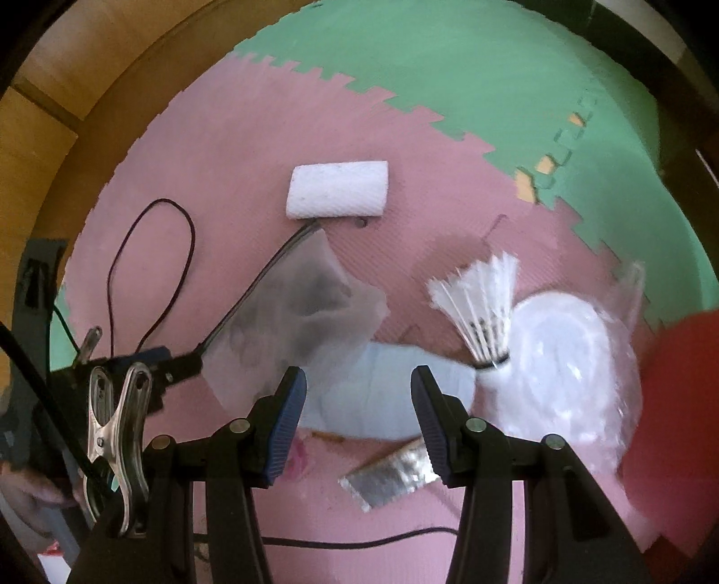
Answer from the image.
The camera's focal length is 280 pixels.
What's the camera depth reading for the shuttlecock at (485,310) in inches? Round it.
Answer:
6 inches.
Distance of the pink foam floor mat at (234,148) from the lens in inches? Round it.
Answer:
Roughly 10 inches.
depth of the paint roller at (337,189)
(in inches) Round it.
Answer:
I'd estimate 8 inches.
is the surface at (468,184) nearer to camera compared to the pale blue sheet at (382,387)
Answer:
no
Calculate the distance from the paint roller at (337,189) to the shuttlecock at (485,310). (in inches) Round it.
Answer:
5 inches
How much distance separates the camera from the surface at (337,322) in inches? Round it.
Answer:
I'd say 8 inches.
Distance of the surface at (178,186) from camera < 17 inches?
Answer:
yes
